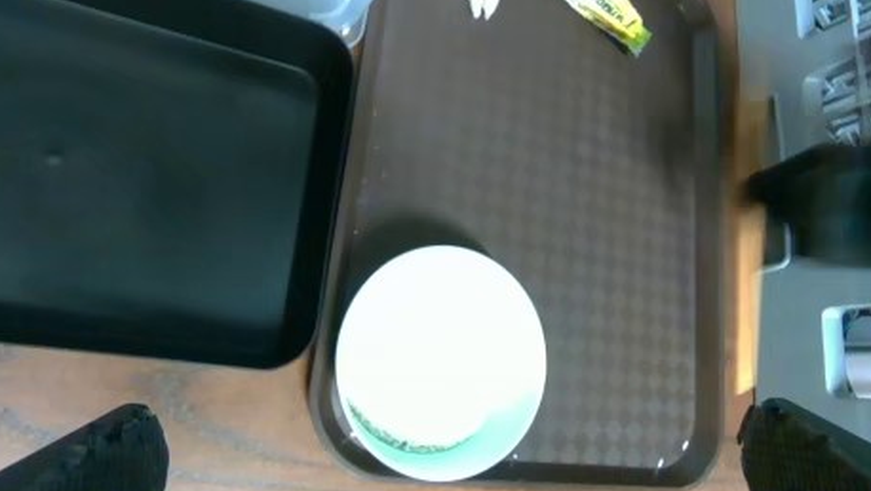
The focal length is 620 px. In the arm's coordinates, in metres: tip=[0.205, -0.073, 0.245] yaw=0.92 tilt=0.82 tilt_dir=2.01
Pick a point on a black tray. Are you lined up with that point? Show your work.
Black tray: at (92, 111)
Spot straight below the gripper: (225, 385)
Gap right in the picture ~ -0.078 m
Gap up in the picture ~ 0.135 m
Picture right, in the arm's axes = (cos(yaw), sin(yaw)) = (cos(0.92), sin(0.92)) = (0.606, 0.796)
Picture up, in the arm's axes = (-sin(yaw), cos(yaw)) = (-0.796, 0.606)
Move = gap right * picture right + gap up * picture up = -0.078 * (0.606, 0.796) + 0.135 * (-0.796, 0.606) = (-0.155, 0.020) m
Target = tip + move = (0.205, -0.073) + (-0.155, 0.020) = (0.050, -0.053) m
Length of the move = sqrt((-0.155)**2 + 0.020**2) = 0.156 m
Lined up (within 0.02 m)? 0.156 >= 0.02, so no
